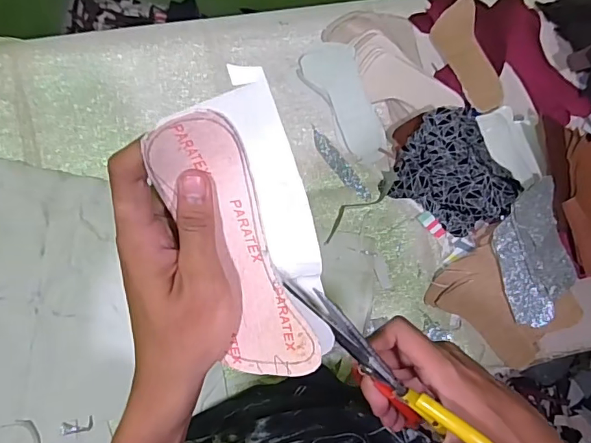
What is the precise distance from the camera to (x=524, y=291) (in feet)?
2.245

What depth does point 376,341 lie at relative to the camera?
0.325 metres

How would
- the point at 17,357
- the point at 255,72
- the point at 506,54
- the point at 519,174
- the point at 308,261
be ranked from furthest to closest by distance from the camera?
1. the point at 506,54
2. the point at 519,174
3. the point at 17,357
4. the point at 308,261
5. the point at 255,72

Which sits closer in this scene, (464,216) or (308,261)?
(308,261)

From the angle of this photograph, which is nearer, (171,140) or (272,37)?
(171,140)

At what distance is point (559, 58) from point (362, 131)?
0.346 m

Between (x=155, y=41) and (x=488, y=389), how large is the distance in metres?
0.656

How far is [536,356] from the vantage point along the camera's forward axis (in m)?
0.686

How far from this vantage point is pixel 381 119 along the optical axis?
2.451 feet

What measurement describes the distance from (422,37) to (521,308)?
0.443 m

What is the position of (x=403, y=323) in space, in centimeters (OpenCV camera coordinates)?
(7.5, 7.2, 31.8)

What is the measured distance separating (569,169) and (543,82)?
0.492ft

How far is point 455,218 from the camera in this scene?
0.718m

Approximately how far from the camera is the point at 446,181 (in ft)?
2.306

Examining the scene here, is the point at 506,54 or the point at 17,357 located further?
the point at 506,54

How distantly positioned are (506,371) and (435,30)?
53.5 cm

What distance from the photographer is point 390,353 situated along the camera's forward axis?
340 millimetres

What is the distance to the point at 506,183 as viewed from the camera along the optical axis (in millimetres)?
687

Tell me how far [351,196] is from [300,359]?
481mm

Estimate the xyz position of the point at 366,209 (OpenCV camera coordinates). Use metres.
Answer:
(0.110, -0.012, 0.721)

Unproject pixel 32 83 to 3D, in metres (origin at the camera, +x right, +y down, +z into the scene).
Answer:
(-0.359, -0.180, 0.719)

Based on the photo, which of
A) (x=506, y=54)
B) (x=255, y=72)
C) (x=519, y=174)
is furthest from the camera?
(x=506, y=54)

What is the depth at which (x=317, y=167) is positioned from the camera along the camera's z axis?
0.733m
